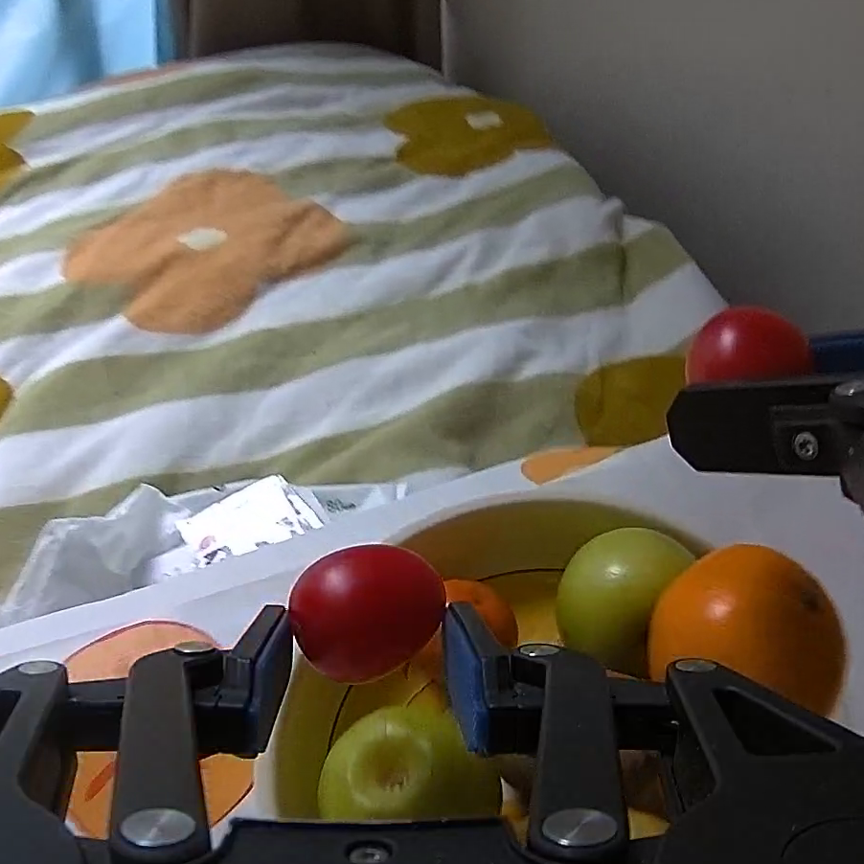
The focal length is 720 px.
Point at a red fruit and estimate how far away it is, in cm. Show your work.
Location: (368, 611)
Opposite edges: (343, 549), (394, 671)
Size in the image = √((394 − 343)² + (671 − 549)²) = 132 px
Real size ≈ 2.8 cm
Depth = focal length × real size ÷ size in the image = 720 × 2.8 ÷ 132 = 15.3 cm
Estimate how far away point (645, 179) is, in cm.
91.2
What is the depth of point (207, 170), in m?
0.78
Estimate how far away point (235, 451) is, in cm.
53.6
